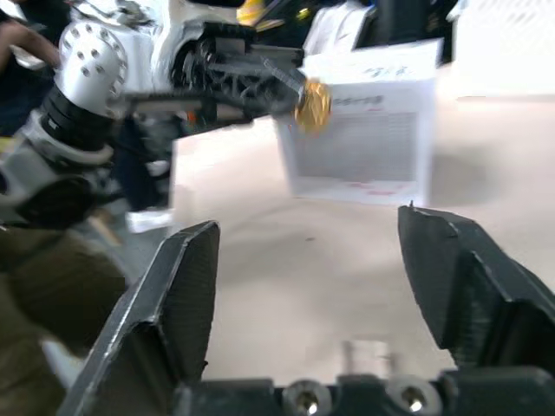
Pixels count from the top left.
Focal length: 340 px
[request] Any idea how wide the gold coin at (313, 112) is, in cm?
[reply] Approx. 1.3 centimetres
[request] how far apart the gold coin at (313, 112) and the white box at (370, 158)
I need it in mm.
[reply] Approx. 222 millimetres
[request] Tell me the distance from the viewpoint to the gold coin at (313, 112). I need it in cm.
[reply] Approx. 14.4 centimetres
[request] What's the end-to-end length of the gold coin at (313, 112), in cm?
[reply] Approx. 2.1 centimetres
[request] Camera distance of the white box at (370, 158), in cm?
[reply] Approx. 35.0 centimetres
